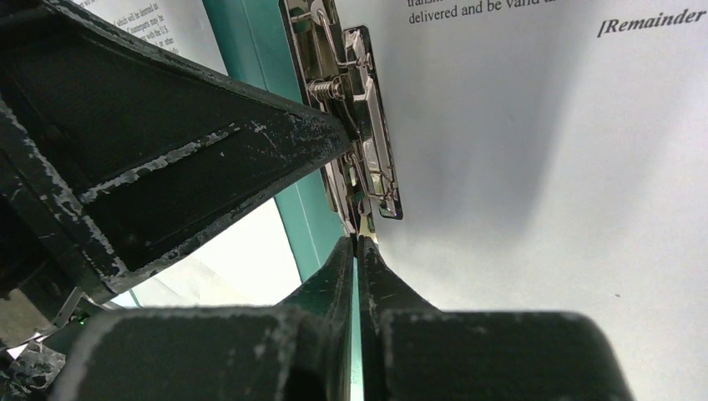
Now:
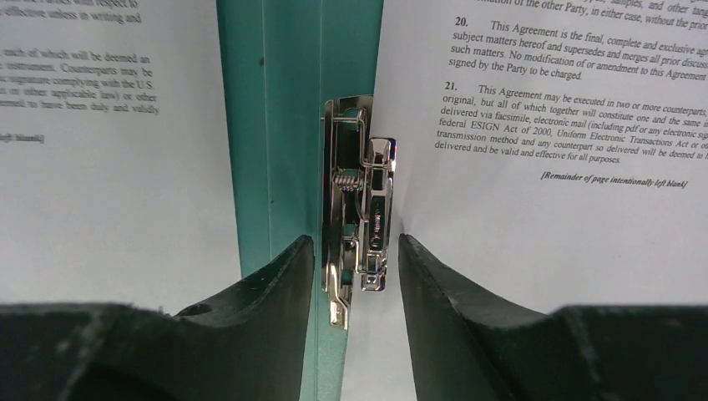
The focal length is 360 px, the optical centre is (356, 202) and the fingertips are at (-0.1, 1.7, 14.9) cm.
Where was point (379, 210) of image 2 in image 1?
[365, 118]
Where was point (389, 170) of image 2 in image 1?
[367, 67]
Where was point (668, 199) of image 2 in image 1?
out of view
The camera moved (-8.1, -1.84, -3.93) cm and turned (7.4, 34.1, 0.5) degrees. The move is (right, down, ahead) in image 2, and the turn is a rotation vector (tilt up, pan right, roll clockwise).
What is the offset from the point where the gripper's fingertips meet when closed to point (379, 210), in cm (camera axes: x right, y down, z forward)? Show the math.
Match in image 1: (365, 118)
Lens distortion: small
With the camera's turn undone = (365, 118) rotated by (-7.4, -34.1, -0.5) degrees = (127, 157)
Disparity in x = 127 - 379 = -252 px
Pixels from centre = 127 - 356 = -229 px
Depth = (focal length * move right - pixels from centre * move ahead) / disparity = (360 * (-8.1) - (-229) * (-3.93)) / (-252) = (-2916 - 899.97) / (-252) = -3815.97 / (-252) = 15.1 cm
Right of the camera = (x - centre x) * depth / focal length = (379 - 356) * 15.1 / 360 = 1.0 cm
Down from the camera = (y - centre y) * depth / focal length = (210 - 202) * 15.1 / 360 = 0.3 cm
Offset = (right, down, depth) - fingertips = (1.0, 0.3, 15.1) - (-0.1, 1.7, 14.9) = (1.1, -1.4, 0.2) cm
Would the fingertips close on that exact spot? maybe
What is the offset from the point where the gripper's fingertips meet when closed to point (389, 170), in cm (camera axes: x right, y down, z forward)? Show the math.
Match in image 1: (367, 67)
Lens distortion: small
With the camera's turn undone = (367, 67) rotated by (-7.4, -34.1, -0.5) degrees = (131, 101)
Disparity in x = 131 - 389 = -258 px
Pixels from centre = 131 - 356 = -225 px
Depth = (focal length * move right - pixels from centre * move ahead) / disparity = (360 * (-8.1) - (-225) * (-3.93)) / (-258) = (-2916 - 884.25) / (-258) = -3800.25 / (-258) = 14.7 cm
Right of the camera = (x - centre x) * depth / focal length = (389 - 356) * 14.7 / 360 = 1.3 cm
Down from the camera = (y - centre y) * depth / focal length = (170 - 202) * 14.7 / 360 = -1.3 cm
Offset = (right, down, depth) - fingertips = (1.3, -1.3, 14.7) - (-0.1, 1.7, 14.9) = (1.4, -3.0, -0.2) cm
Would the fingertips close on that exact spot? no
